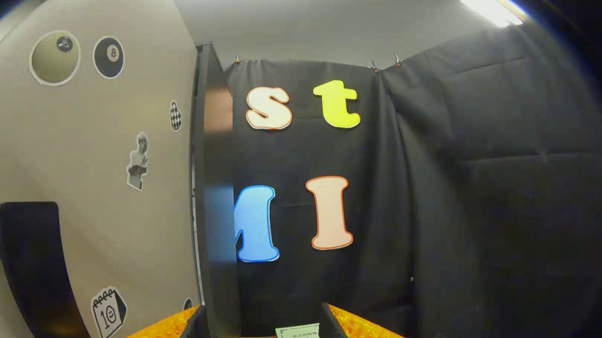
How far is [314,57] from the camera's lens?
1.043 m

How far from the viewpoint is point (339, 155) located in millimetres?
900

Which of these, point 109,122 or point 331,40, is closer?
point 109,122

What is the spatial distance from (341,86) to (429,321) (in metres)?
1.104

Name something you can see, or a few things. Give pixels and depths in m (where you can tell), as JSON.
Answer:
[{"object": "dark handle", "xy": [36, 275]}, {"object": "door", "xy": [82, 183], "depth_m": 0.110}]

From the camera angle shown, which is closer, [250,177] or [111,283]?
[111,283]

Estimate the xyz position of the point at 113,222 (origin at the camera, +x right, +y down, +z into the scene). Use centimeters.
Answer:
(-14.6, 4.1, 13.9)

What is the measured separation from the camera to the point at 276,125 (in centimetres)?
88.0

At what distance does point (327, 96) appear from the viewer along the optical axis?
96.6cm

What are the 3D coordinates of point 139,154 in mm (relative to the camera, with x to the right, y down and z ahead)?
(-152, -22, 191)

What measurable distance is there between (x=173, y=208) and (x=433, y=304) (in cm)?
85.7

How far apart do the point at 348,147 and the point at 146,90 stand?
2.589ft

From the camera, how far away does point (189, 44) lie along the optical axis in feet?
1.090

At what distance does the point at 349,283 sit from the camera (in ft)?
2.570

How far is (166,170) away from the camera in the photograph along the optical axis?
0.247 meters

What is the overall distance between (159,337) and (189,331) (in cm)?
1.7

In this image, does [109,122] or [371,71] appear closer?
[109,122]

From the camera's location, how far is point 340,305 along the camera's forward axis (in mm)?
755
